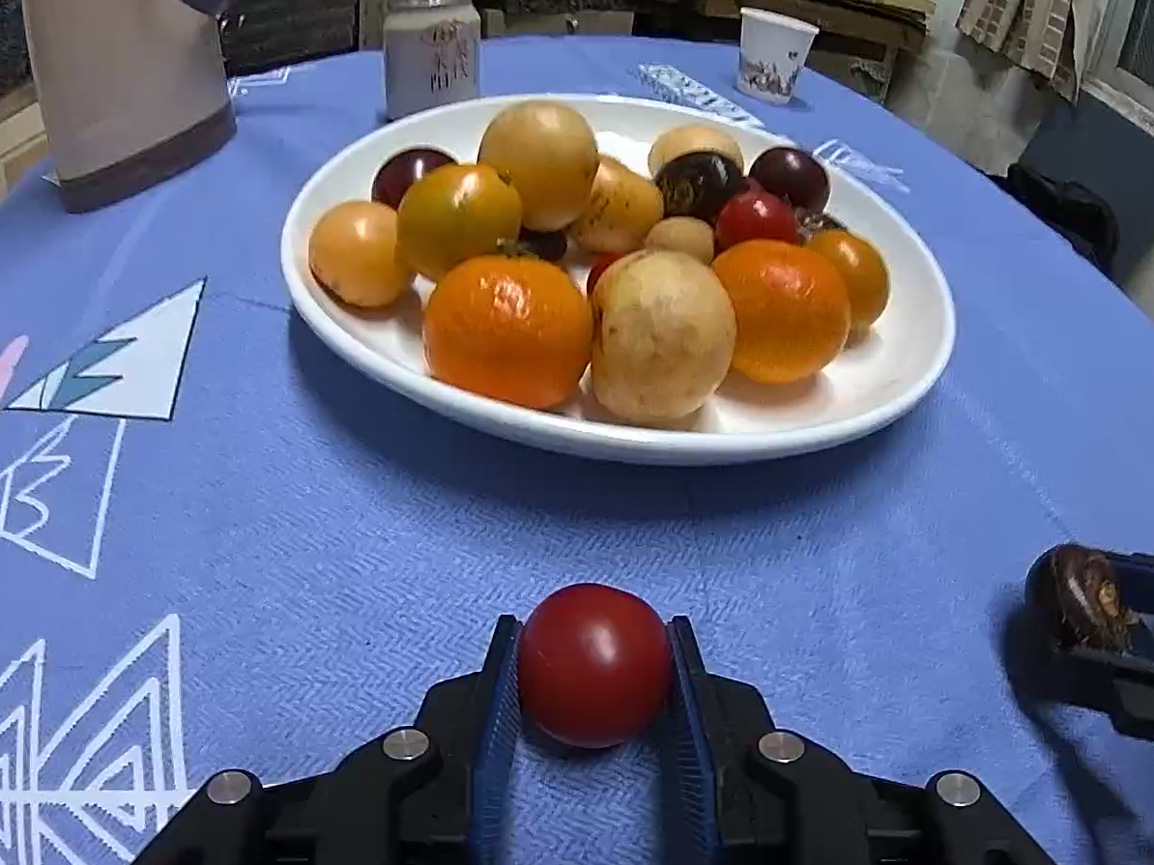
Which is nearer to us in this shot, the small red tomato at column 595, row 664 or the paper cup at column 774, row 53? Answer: the small red tomato
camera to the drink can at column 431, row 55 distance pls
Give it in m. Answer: around 0.288 meters
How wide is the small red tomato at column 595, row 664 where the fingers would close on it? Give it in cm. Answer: around 2.9 centimeters
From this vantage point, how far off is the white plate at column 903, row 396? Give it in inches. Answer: around 5.8 inches
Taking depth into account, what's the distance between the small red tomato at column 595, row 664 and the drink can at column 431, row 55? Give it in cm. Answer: around 36.5 centimeters
